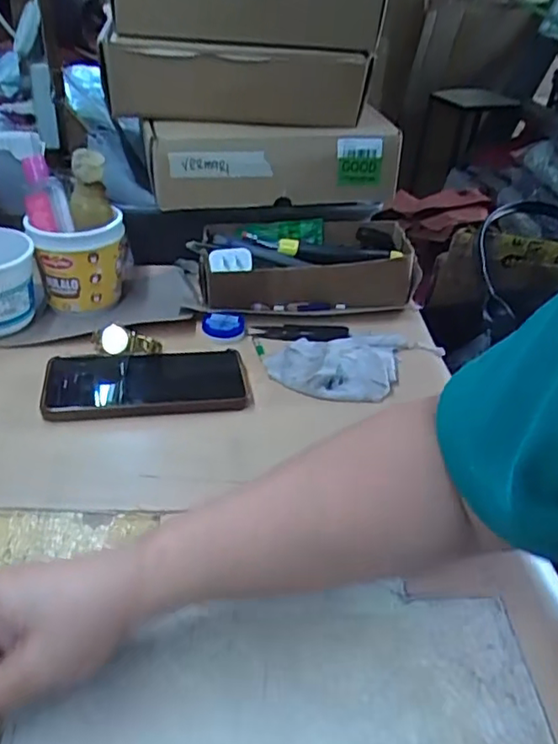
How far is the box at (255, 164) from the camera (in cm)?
66.6
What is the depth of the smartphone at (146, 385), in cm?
53.0
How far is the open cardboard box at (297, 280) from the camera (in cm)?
66.0
